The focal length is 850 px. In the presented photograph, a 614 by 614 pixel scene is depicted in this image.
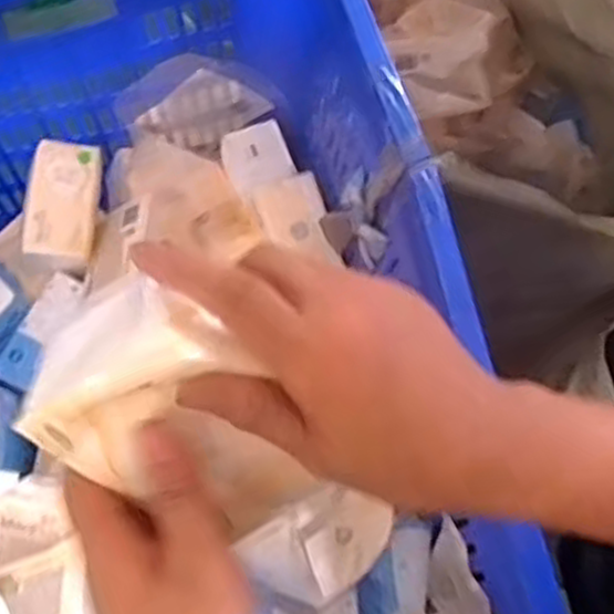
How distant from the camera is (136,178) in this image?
35.18 inches

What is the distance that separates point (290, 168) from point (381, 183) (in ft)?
0.754

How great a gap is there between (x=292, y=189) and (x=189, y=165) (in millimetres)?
137

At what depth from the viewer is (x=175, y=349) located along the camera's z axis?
307mm

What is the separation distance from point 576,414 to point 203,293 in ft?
0.508

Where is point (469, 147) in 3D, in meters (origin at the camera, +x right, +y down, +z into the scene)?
(0.180, -0.177, 0.924)

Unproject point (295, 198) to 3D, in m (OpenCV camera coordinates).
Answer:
(-0.011, -0.109, 0.835)

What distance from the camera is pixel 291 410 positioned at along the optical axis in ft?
1.071

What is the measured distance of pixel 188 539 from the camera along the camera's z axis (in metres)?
0.319

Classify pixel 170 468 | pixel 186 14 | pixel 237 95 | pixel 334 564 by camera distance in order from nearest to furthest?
pixel 170 468, pixel 334 564, pixel 186 14, pixel 237 95

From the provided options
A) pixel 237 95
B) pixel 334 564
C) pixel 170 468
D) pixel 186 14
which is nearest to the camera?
pixel 170 468

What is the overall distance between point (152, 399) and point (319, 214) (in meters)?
0.535

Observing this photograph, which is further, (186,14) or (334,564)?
(186,14)

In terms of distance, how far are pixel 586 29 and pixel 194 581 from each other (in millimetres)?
584

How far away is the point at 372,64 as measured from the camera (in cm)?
66.6

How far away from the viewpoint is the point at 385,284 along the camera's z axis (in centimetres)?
34.5

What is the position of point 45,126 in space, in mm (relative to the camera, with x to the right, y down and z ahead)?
(-266, -184, 843)

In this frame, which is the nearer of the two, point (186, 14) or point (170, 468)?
point (170, 468)

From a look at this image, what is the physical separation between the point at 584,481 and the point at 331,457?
9.6 cm

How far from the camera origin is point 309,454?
33.3 centimetres

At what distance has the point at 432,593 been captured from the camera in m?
0.666

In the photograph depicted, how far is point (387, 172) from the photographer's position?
0.665 metres
